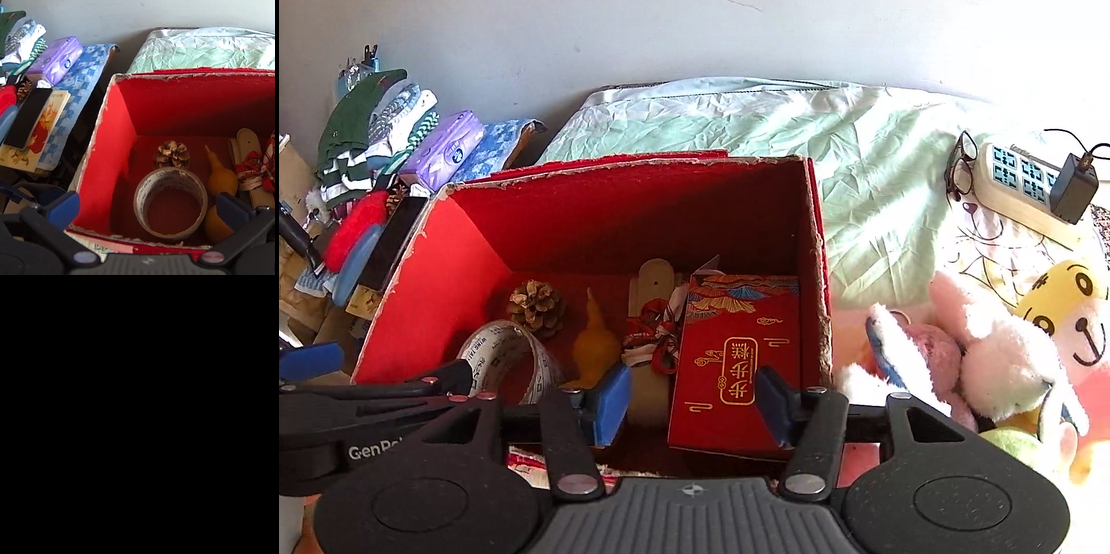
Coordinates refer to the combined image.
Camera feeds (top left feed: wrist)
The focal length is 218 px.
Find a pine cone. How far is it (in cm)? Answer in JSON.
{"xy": [172, 153], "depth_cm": 28.8}
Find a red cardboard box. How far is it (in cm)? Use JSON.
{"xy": [231, 75], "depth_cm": 23.5}
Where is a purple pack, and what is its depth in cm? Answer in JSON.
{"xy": [62, 60], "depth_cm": 52.5}
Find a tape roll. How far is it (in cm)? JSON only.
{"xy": [170, 173], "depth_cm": 26.2}
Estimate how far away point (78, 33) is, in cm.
67.5
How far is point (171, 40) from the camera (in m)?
0.515
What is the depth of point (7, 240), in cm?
5.8
